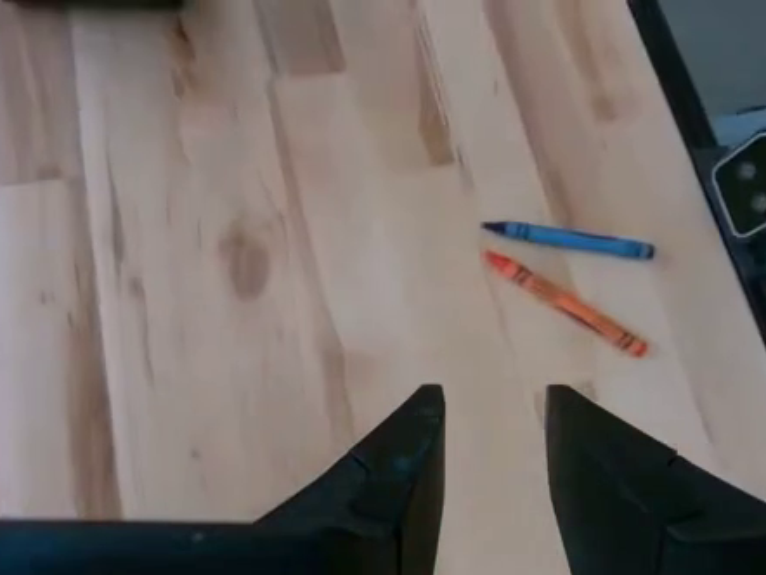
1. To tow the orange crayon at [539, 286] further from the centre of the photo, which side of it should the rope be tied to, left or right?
right
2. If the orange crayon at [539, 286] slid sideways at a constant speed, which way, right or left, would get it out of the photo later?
left
